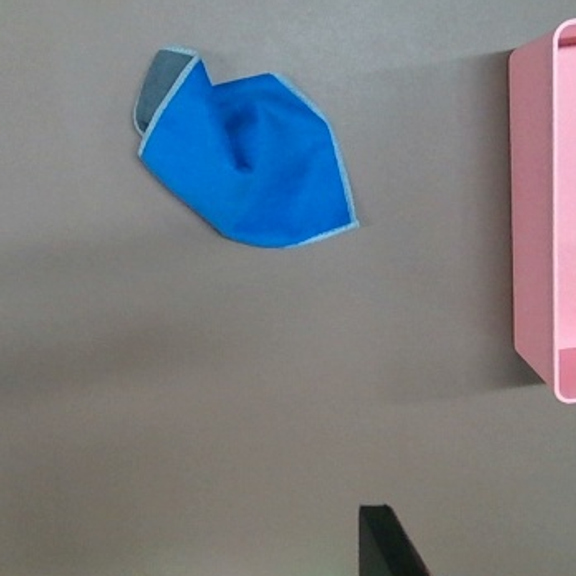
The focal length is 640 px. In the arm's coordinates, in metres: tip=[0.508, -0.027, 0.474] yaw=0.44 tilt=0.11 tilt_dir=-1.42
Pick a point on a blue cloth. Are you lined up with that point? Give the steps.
Blue cloth: at (242, 149)
Where the gripper would land: (215, 235)
Offset right in the picture ≈ 0.026 m
Offset up in the picture ≈ 0.083 m
Picture right, in the arm's axes = (cos(yaw), sin(yaw)) = (cos(0.44), sin(0.44)) = (0.905, 0.426)
Picture up, in the arm's axes = (-sin(yaw), cos(yaw)) = (-0.426, 0.905)
Move = offset right × picture right + offset up × picture up = 0.026 × (0.905, 0.426) + 0.083 × (-0.426, 0.905) = (-0.012, 0.086) m
Goal = tip + move = (0.508, -0.027) + (-0.012, 0.086) = (0.496, 0.059) m
Distance to move = √((-0.012)² + 0.086²) = 0.087 m
Lined up (within 0.02 m)? 0.087 ≥ 0.02, so no
